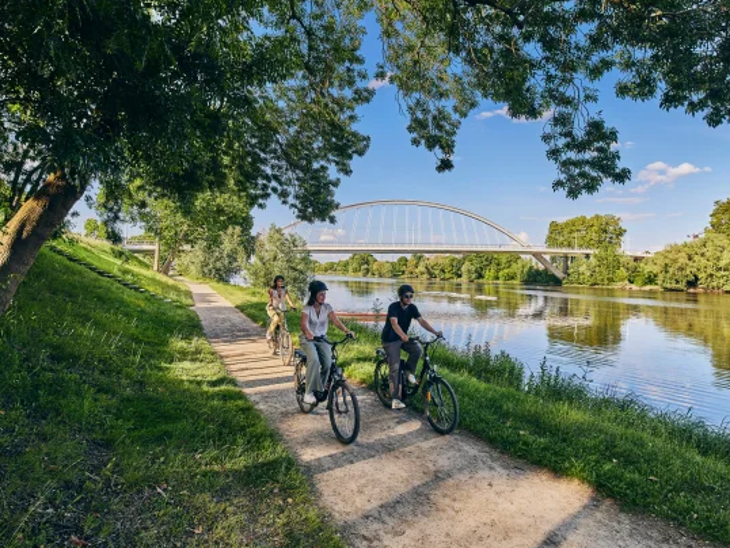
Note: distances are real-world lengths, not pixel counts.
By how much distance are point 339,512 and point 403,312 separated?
104 inches

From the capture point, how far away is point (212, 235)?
33531mm

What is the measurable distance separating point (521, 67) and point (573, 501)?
5.54 m

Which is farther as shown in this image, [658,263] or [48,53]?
[658,263]

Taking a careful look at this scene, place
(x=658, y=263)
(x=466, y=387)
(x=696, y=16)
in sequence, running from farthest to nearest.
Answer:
(x=658, y=263) > (x=466, y=387) > (x=696, y=16)

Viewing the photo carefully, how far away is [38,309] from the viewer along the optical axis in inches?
276

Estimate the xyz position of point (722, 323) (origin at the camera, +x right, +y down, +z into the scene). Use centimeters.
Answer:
(2053, 280, 2551)

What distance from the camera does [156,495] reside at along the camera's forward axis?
332 cm

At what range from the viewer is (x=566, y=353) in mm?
17160

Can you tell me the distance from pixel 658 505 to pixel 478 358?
21.0 ft

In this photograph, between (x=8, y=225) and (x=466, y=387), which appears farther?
(x=466, y=387)

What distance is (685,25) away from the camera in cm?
452

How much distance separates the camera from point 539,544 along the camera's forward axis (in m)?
3.25

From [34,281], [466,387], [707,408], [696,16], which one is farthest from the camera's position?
[707,408]

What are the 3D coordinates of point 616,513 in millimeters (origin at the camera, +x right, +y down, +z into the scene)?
(2089, 1987, 3740)

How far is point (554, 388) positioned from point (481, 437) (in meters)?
4.02

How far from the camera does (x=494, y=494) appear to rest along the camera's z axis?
12.7ft

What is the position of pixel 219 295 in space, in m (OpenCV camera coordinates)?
(-8.41, 1.18, 24.38)

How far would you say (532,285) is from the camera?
76.7m

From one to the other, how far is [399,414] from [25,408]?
13.4 ft

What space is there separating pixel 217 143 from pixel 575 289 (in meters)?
65.1

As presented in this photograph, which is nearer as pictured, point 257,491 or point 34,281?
point 257,491

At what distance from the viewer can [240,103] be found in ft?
17.1
